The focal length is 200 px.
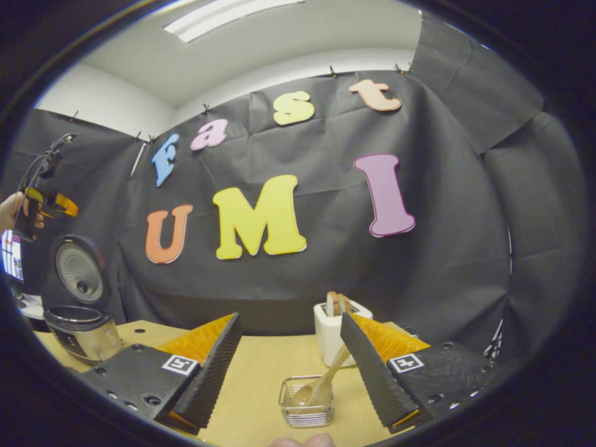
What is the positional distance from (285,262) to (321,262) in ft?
0.400

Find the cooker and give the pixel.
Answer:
(82, 331)

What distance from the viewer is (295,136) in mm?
797

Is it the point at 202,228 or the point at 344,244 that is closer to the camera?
the point at 344,244

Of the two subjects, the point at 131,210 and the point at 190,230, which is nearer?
the point at 190,230

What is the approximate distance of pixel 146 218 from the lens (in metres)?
0.904

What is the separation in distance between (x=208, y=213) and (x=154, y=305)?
61.0 centimetres

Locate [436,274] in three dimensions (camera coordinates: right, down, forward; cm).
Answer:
(46.7, 17.6, 54.6)

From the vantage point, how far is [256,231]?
2.333 ft

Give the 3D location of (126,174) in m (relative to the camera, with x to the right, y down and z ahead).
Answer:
(-1.158, -0.428, 0.992)

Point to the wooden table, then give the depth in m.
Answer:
(259, 373), 0.372 m

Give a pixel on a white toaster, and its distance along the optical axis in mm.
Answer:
[332, 323], 401 mm

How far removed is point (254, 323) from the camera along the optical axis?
64.7 cm

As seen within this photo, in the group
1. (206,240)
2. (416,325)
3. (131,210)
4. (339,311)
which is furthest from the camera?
(131,210)

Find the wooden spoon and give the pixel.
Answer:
(330, 375)

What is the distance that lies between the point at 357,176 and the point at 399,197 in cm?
16.6

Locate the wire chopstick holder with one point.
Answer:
[307, 413]

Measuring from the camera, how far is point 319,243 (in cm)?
64.6

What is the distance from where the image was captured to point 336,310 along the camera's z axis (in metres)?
0.469

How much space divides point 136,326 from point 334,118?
144.3 cm

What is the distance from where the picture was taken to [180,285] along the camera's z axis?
727mm

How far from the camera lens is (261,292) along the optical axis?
0.655m
